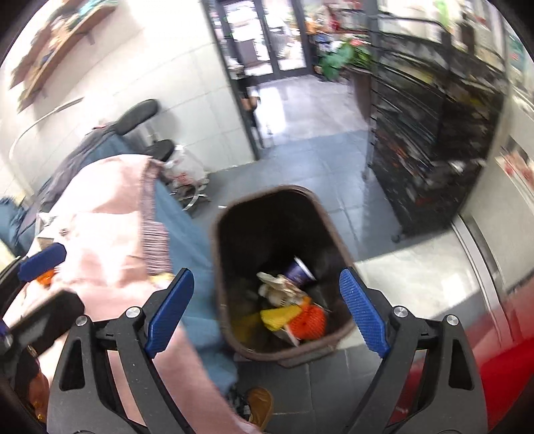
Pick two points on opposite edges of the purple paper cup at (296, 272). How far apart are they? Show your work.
Actual size ≈ 7.0 cm
Endpoints: (289, 265), (308, 282)
Size in pixels = √((308 - 289)² + (282 - 265)²) = 25 px
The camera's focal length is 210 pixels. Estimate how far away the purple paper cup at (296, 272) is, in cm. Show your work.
Depth = focal length · actual size / size in pixels = 210 · 7.0 / 25 = 58.8 cm
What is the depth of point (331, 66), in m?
1.41
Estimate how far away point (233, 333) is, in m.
0.26
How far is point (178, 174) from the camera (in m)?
1.19
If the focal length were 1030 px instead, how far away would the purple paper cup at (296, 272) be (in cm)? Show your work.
Depth = focal length · actual size / size in pixels = 1030 · 7.0 / 25 = 288.4 cm
